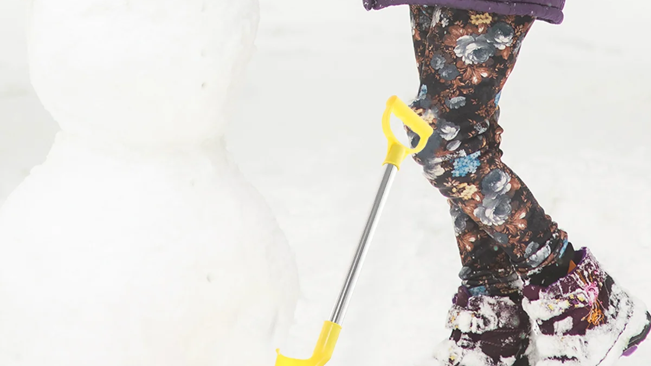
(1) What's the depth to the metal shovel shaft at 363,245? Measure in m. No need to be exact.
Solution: 2.15
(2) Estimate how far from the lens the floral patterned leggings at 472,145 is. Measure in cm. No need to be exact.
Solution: 235
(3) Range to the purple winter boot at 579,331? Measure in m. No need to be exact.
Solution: 2.40
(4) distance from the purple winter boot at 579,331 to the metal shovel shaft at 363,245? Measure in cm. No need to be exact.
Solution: 42
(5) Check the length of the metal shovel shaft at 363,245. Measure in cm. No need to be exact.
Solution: 22
